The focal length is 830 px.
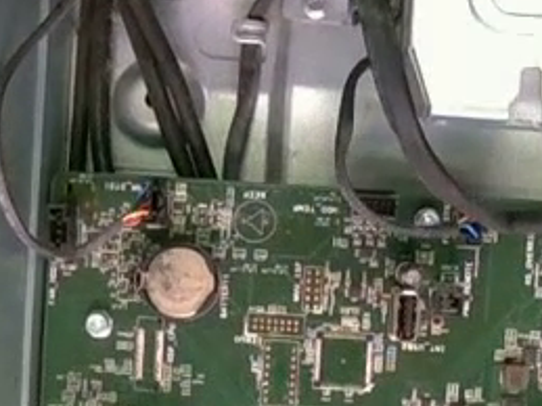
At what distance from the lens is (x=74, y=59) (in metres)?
0.27

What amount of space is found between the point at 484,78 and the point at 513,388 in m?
0.11

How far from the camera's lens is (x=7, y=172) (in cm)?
22.4

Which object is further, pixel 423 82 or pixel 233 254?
pixel 233 254

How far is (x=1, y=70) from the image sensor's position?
215 mm

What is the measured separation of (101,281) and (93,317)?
1.1 centimetres

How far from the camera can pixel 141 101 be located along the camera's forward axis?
263mm

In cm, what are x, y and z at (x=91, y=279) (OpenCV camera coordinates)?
(-5.2, 2.3, 24.6)

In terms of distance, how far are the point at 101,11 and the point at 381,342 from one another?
0.433ft

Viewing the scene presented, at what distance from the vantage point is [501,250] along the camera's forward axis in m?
0.24

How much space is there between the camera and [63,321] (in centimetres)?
24.6

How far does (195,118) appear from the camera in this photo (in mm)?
258

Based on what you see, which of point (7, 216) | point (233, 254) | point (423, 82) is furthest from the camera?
point (233, 254)

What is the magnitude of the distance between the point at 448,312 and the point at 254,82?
92 mm

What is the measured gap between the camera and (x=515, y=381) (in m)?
0.23

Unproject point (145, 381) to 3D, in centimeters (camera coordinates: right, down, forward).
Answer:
(-3.7, 5.3, 24.3)

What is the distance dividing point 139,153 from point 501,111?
135mm

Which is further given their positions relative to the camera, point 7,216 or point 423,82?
point 7,216

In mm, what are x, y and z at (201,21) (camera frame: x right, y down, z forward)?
(-21, -56, 267)

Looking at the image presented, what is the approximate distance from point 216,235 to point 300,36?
6.7 cm

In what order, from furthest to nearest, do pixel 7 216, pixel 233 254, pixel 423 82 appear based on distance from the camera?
pixel 233 254 > pixel 7 216 > pixel 423 82

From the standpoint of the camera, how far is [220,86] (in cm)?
26.4
